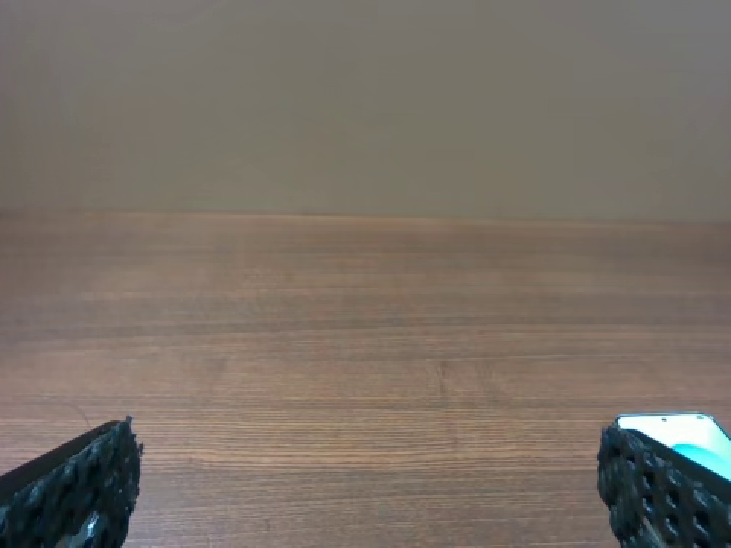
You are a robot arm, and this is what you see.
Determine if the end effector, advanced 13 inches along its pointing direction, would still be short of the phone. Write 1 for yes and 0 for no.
0
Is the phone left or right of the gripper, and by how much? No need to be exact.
Right 8 inches
